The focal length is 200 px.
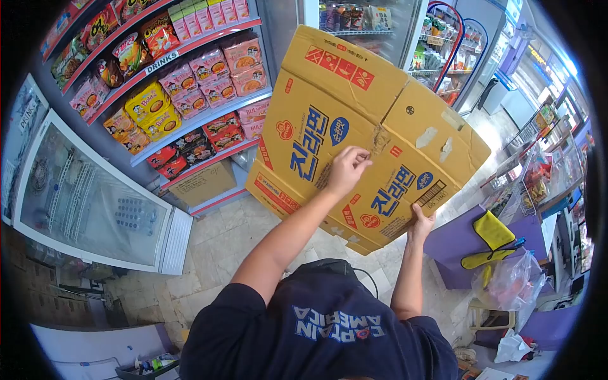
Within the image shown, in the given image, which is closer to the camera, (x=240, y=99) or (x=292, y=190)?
(x=292, y=190)

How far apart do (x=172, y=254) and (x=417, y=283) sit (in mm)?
1572

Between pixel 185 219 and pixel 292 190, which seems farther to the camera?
pixel 185 219

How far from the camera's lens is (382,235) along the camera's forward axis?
61.4cm

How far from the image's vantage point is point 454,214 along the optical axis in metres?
1.562

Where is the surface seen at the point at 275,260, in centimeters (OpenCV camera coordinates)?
(-5.5, 13.6, 38.0)

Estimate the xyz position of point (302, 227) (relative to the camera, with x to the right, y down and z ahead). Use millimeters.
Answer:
(0, 70, 412)

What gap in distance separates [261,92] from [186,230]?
1.252 meters

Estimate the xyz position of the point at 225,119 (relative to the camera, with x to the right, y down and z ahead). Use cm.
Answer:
(-40.6, -39.2, 91.9)

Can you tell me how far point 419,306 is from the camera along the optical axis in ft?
1.206

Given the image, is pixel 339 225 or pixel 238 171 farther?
pixel 238 171

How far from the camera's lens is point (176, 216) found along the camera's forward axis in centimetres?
130.4

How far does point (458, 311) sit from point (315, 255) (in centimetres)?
154.1

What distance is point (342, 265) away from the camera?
59.3cm

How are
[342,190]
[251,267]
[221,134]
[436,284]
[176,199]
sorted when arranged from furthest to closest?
[176,199] → [436,284] → [221,134] → [342,190] → [251,267]

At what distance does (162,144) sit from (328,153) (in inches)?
34.19

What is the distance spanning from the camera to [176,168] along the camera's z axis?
1.026 meters

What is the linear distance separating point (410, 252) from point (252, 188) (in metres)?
0.608

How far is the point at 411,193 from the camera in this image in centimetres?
46.5

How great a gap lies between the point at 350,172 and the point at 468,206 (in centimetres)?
230.3

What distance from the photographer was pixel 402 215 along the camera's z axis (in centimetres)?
52.2

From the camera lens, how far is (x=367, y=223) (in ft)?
1.988

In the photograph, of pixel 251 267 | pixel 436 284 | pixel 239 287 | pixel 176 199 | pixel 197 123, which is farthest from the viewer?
pixel 176 199
